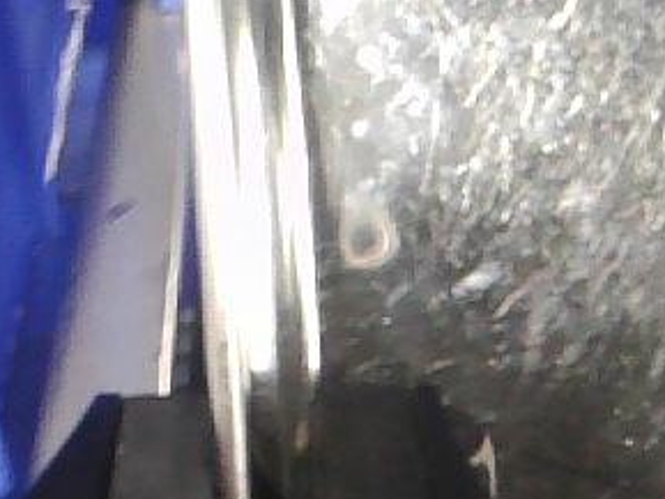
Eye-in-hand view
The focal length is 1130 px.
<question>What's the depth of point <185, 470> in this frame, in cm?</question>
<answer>10.6 centimetres.</answer>
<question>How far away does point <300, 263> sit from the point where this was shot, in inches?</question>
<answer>6.7 inches.</answer>
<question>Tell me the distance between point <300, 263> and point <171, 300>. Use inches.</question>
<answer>9.2 inches.</answer>
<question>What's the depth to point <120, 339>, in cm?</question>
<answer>38.8 centimetres.</answer>
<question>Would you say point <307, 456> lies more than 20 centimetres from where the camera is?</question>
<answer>No.</answer>
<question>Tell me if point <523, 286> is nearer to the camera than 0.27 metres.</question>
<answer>Yes.</answer>
